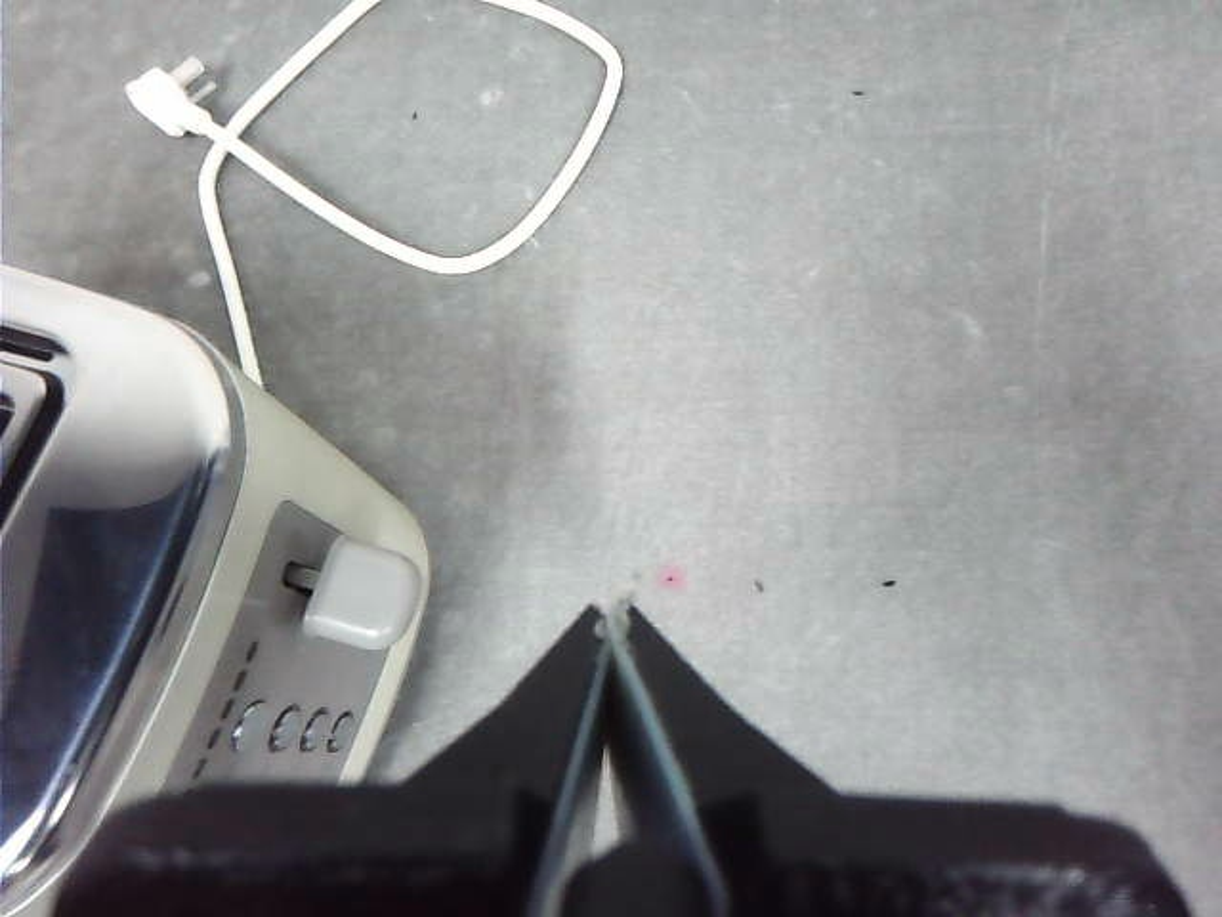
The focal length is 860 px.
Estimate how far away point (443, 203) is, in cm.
42.9
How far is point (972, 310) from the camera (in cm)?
38.9
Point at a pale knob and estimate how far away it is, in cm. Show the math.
Position in the image: (361, 589)
Endpoints: (317, 582), (414, 612)
Size in the image = sqrt((414 - 317)**2 + (612 - 582)**2) = 102 px
Actual size ~ 2.6 cm
Depth = focal length * actual size / size in the image = 860 * 2.6 / 102 = 21.9 cm
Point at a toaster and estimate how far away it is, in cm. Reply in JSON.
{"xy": [153, 614], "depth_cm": 19.2}
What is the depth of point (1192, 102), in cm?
41.4
